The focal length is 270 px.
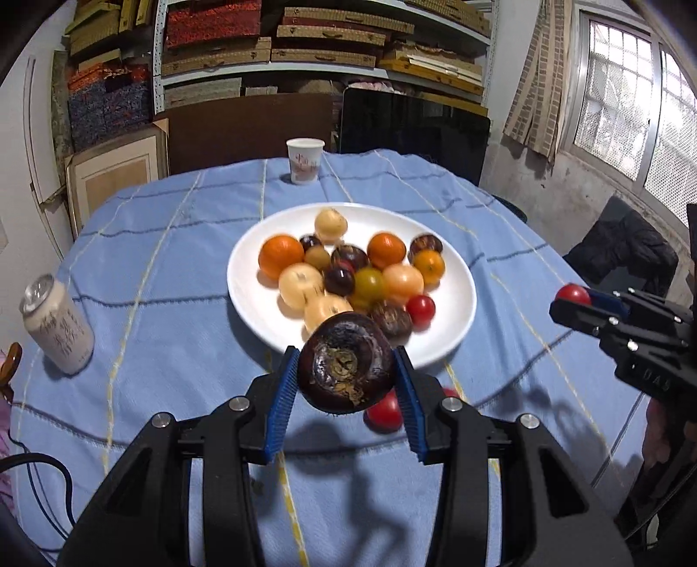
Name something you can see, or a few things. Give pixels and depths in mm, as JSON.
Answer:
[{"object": "white plate", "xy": [248, 305], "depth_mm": 222}, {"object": "paper cup", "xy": [306, 161], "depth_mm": 457}, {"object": "dark purple fruit", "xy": [346, 369], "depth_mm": 106}]

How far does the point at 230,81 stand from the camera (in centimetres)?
91.3

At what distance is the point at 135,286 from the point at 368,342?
0.300 meters

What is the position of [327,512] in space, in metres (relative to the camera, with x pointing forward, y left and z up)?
(0.130, 0.011, -0.148)

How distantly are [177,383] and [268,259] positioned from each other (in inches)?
5.57

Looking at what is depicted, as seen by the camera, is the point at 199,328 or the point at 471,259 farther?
the point at 471,259

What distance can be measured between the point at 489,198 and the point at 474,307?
0.416 metres

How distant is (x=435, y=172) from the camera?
2.062 feet

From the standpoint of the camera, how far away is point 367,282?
0.241m

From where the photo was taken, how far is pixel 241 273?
0.249 m

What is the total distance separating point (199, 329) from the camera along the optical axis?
0.228 metres

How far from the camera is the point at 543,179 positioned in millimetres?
1151

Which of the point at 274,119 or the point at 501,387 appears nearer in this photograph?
the point at 501,387

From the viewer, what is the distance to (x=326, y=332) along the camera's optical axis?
4.50 inches

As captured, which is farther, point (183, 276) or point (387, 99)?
point (387, 99)

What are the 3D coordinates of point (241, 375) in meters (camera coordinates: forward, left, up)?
(0.201, 0.084, -0.073)

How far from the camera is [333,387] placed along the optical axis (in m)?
0.102

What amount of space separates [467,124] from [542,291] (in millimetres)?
1460
